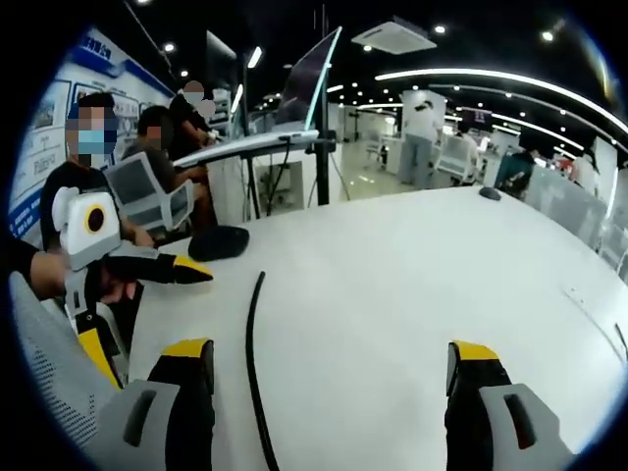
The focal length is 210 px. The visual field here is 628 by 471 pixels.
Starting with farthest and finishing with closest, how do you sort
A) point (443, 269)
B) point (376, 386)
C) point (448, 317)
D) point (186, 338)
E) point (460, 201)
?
1. point (460, 201)
2. point (443, 269)
3. point (448, 317)
4. point (186, 338)
5. point (376, 386)

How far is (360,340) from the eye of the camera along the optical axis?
0.160 meters

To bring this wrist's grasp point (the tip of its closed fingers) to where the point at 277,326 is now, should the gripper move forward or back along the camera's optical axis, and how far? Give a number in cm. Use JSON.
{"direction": "forward", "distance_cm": 4.8}

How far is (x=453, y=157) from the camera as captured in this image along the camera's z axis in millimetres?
2135

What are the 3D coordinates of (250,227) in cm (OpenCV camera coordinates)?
(-12.2, -2.7, 34.0)

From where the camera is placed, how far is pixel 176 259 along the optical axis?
0.182 m

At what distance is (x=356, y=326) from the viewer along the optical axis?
0.174 m

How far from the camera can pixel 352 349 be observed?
0.152 meters

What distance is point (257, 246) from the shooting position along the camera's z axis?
11.31 inches

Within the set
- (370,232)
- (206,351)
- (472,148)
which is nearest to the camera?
(206,351)

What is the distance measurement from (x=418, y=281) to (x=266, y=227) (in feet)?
0.812

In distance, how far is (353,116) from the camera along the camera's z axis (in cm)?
485.6

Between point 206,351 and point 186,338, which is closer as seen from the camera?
point 206,351

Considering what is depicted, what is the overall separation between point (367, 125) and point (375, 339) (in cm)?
586.2

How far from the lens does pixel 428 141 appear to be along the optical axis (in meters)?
2.582

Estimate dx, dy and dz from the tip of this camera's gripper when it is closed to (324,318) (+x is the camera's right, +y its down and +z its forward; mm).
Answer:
(-2, 7, 57)

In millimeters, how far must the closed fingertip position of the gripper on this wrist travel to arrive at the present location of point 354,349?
43

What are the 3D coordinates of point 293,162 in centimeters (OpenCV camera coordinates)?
(-24.3, -69.4, 168.6)

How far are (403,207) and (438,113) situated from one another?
5.760 metres

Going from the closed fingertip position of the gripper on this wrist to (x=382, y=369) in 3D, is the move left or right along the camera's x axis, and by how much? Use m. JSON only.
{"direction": "right", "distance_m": 0.042}

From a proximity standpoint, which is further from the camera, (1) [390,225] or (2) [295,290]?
(1) [390,225]

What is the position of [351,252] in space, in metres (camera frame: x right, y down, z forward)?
(0.039, 0.013, 0.274)

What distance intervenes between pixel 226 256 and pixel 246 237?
0.040 meters

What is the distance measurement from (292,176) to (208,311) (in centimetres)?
173.9

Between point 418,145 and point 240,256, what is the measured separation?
334.1 cm

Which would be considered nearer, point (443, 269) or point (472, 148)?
point (443, 269)

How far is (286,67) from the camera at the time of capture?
3300mm
